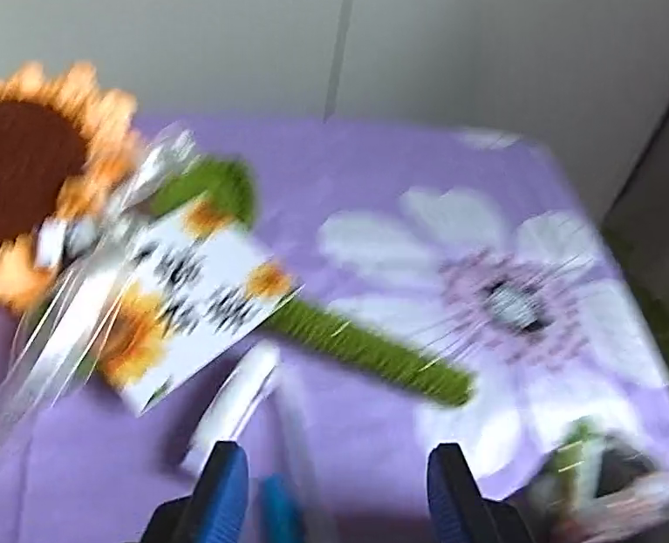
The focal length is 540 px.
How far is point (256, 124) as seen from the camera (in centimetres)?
44.5

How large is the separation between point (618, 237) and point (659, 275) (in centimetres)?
26.5

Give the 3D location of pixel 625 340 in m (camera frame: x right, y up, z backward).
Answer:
(0.209, -0.046, -0.341)

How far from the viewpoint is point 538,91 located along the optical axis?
700 mm

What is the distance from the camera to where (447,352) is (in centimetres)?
31.3

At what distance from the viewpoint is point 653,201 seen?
0.834 metres

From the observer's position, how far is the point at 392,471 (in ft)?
0.845

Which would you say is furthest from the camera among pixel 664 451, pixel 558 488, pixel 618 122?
pixel 618 122

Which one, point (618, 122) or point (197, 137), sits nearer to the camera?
point (197, 137)

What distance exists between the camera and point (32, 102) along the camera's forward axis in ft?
0.990

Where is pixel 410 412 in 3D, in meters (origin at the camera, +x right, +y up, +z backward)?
(0.041, -0.076, -0.282)

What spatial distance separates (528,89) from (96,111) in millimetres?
587

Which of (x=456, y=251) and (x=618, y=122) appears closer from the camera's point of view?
(x=456, y=251)

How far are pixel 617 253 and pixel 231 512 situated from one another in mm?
672

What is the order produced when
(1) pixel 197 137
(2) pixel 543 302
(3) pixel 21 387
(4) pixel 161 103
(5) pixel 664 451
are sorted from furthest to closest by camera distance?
(4) pixel 161 103 → (1) pixel 197 137 → (2) pixel 543 302 → (5) pixel 664 451 → (3) pixel 21 387

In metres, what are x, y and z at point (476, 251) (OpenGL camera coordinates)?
(0.102, 0.015, -0.377)

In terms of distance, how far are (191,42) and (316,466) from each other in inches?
20.69

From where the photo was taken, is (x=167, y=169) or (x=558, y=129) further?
(x=558, y=129)

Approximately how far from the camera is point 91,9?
0.524m

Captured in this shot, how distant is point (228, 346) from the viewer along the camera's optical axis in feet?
0.874

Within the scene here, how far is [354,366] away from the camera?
0.977 feet

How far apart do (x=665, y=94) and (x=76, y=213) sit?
84.4cm

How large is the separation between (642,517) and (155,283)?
0.250 metres
